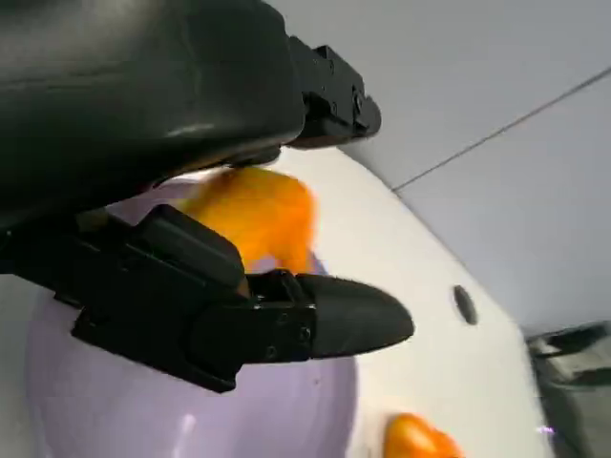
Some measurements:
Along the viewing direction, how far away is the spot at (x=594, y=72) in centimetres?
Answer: about 36 centimeters
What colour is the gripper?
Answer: The gripper is black.
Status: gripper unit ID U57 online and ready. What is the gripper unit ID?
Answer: The gripper unit ID is U57.
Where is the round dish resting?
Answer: The round dish is on the white table.
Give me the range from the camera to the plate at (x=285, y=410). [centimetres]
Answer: about 23 centimeters
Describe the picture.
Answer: A black robot gripper is over a round purple dish with an orange object at its jaws, while another orange object lies nearby on a white table.
